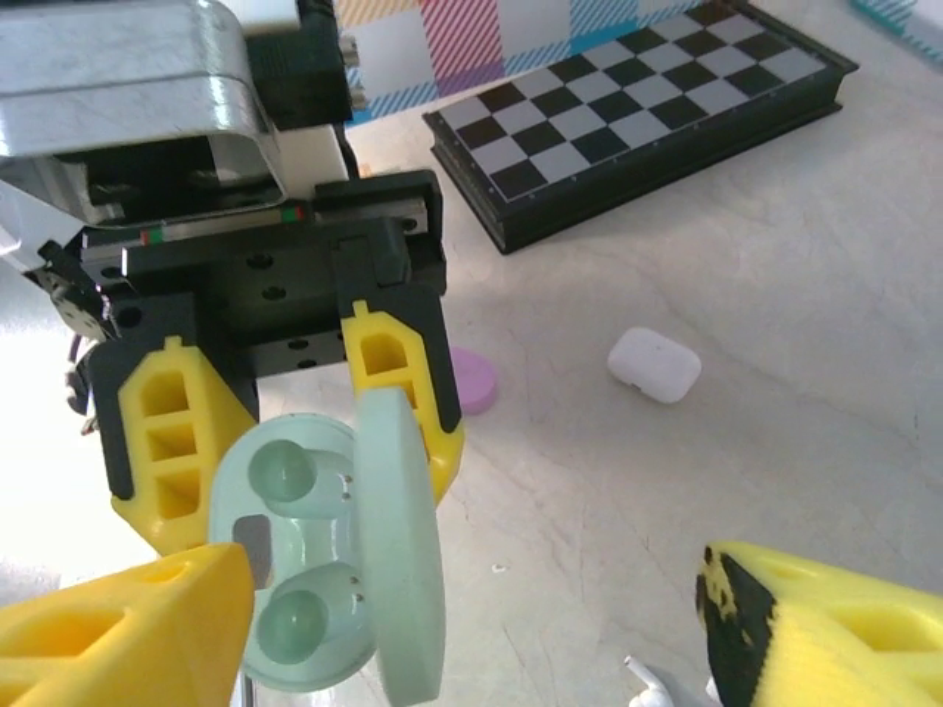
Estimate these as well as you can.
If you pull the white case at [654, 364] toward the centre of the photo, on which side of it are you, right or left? left
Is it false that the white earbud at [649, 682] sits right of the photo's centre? no
